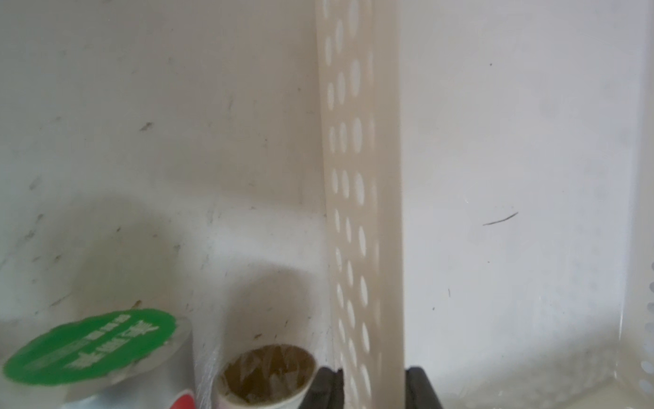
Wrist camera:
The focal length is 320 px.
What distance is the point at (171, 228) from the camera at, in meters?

0.130

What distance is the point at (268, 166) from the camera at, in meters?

0.135

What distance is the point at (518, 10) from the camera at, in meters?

0.153

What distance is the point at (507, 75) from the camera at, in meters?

0.157

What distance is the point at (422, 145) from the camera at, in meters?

0.150

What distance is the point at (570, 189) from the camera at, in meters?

0.178

